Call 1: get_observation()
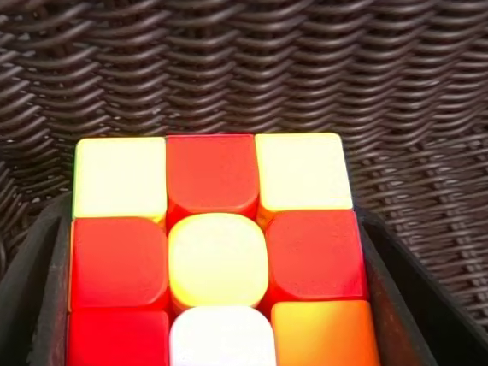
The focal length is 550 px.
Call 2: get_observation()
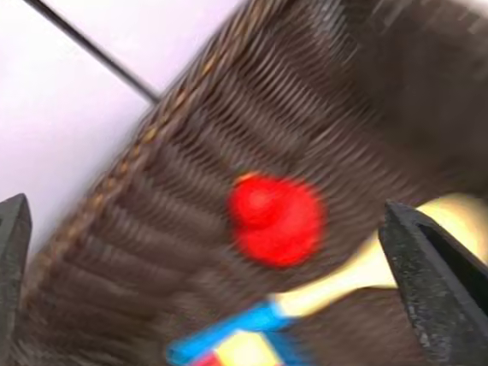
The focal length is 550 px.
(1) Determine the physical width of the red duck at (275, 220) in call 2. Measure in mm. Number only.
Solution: 54
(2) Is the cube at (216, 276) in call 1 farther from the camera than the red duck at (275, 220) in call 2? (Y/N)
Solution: N
